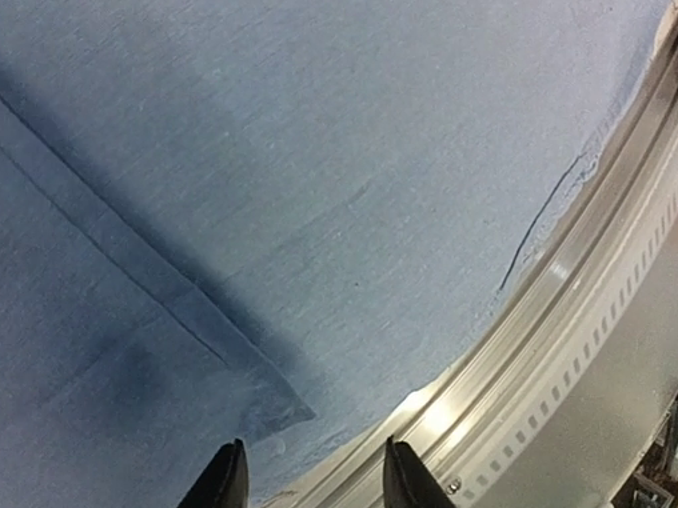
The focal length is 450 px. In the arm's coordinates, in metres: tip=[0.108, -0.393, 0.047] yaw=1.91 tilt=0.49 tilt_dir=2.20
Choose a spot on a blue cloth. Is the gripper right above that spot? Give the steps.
Blue cloth: at (278, 142)
Spot straight below the gripper: (264, 391)
Offset right in the picture ≈ 0.007 m
Offset up in the picture ≈ 0.069 m
Picture right, in the arm's axes = (cos(yaw), sin(yaw)) = (cos(1.91), sin(1.91)) = (-0.333, 0.943)
Picture up, in the arm's axes = (-sin(yaw), cos(yaw)) = (-0.943, -0.333)
Move = offset right × picture right + offset up × picture up = 0.007 × (-0.333, 0.943) + 0.069 × (-0.943, -0.333) = (-0.067, -0.016) m
Goal = tip + move = (0.108, -0.393) + (-0.067, -0.016) = (0.041, -0.409) m
Distance to move = √((-0.067)² + (-0.016)²) = 0.069 m
Lined up (within 0.02 m)? 0.069 ≥ 0.02, so no
